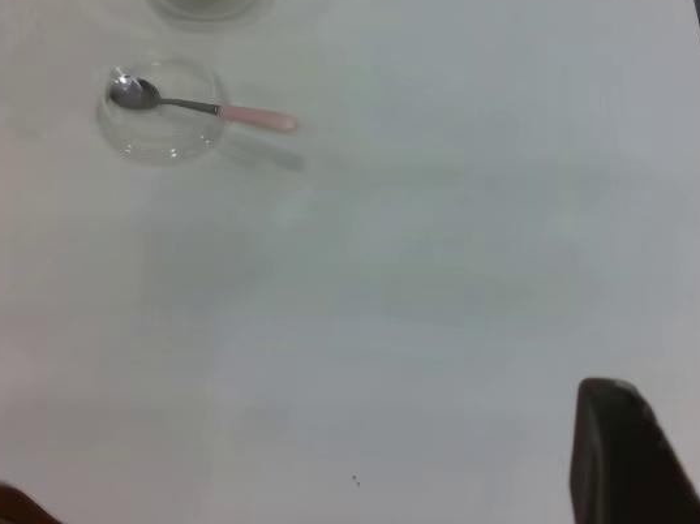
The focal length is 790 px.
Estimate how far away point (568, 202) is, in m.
0.535
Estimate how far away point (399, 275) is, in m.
0.504
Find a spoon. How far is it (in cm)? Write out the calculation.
Location: (136, 94)
Edge pixels: (109, 87), (285, 131)
Apparent size = √((285 - 109)² + (131 - 87)²) = 181 px
Real size ≈ 12.6 cm
Distance = focal length · real size / apparent size = 790 · 12.6 / 181 = 55.0 cm
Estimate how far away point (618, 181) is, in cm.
54.5
